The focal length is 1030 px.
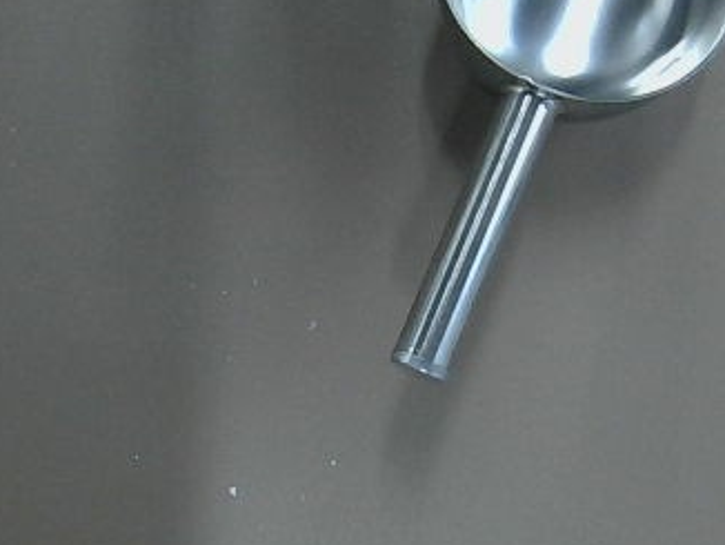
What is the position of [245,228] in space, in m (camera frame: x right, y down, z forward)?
(-0.041, -0.016, 0.364)

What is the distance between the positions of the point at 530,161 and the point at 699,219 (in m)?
0.081

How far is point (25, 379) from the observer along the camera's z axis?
0.358 m

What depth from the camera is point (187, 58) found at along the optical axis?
0.367 meters

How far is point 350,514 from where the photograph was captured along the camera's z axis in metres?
0.358

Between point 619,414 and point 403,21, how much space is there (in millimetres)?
157

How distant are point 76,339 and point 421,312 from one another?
129mm

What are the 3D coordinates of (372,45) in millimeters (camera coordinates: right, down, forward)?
(3, -79, 369)

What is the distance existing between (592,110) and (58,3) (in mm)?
188

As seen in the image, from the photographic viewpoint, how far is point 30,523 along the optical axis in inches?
13.95

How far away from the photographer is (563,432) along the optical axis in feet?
1.189

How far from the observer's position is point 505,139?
1.053 ft

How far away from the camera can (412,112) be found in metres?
0.368

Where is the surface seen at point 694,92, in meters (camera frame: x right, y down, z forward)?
(0.115, -0.062, 0.372)

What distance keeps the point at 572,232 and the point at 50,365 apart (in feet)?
0.624

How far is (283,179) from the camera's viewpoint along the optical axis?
365mm

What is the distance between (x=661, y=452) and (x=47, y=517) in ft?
0.715

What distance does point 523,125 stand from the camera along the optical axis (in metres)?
0.322
